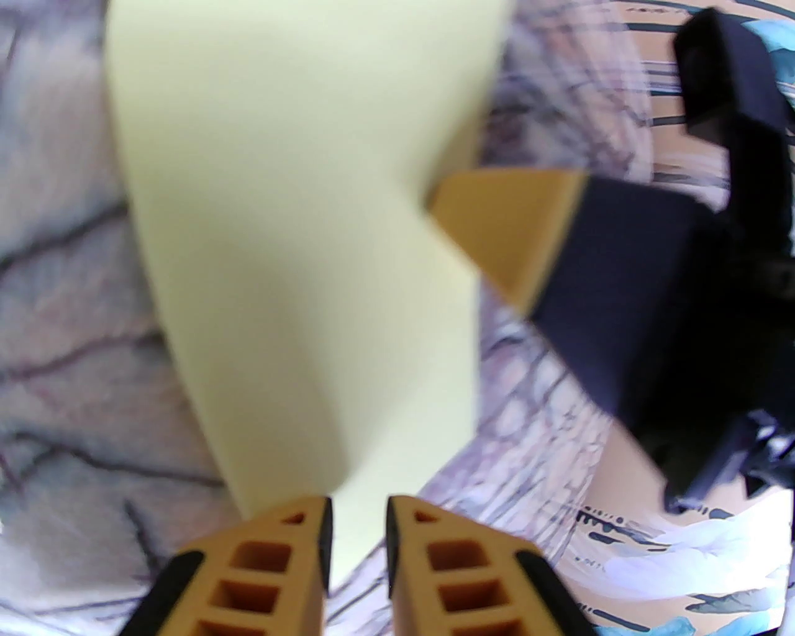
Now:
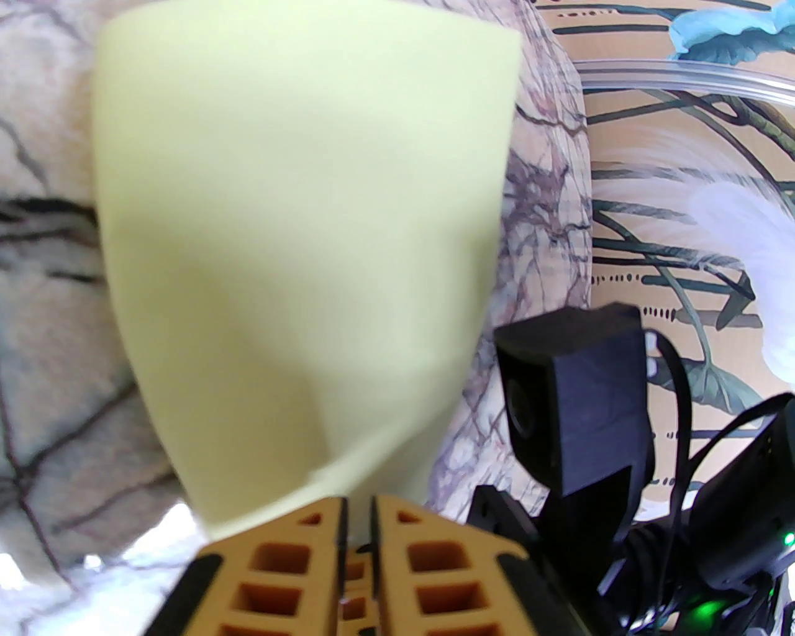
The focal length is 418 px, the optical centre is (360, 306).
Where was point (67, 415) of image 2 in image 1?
[55, 218]
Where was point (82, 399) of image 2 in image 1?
[80, 200]
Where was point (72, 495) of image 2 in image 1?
[32, 335]
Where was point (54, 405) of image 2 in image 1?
[43, 201]
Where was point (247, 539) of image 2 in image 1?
on the gripper
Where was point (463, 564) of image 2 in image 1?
on the gripper
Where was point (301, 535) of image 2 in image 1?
on the gripper
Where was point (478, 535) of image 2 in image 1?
on the gripper
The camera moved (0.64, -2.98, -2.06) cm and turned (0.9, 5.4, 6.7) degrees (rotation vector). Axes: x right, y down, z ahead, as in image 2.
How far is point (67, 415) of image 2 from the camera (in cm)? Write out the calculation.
Same point in image 1: (55, 218)
Lens distortion: too large to triangulate
Depth by eye ≈ 6.7 cm
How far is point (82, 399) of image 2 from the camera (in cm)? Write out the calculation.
Same point in image 1: (80, 200)
Lens distortion: too large to triangulate
Depth by eye ≈ 7.0 cm
